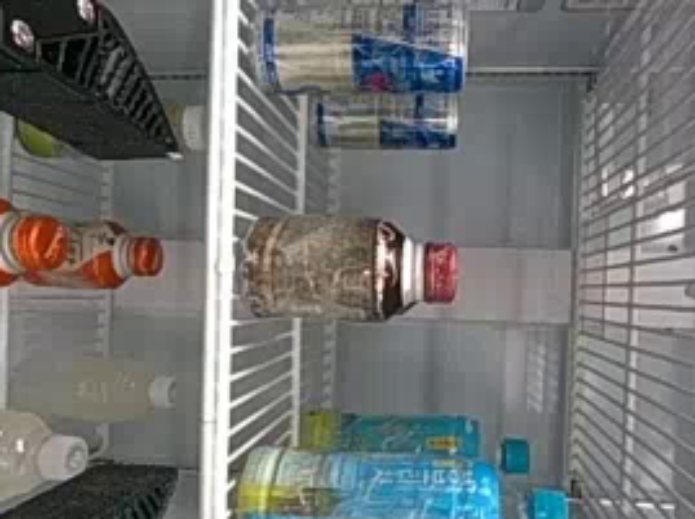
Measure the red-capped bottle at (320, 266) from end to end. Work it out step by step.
True span ≈ 12.7 cm
Edges: (243, 264), (455, 271)
Span in pixels = √((455 − 243)² + (271 − 264)²) = 212 px
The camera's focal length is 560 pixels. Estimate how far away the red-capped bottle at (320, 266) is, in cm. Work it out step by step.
Distance = focal length × true span ÷ span in pixels = 560 × 12.7 ÷ 212 = 33.5 cm
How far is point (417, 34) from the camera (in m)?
0.332
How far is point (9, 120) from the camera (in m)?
0.517
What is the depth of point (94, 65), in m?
0.138
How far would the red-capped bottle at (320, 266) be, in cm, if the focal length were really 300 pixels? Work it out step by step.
Distance = focal length × true span ÷ span in pixels = 300 × 12.7 ÷ 212 = 18.0 cm
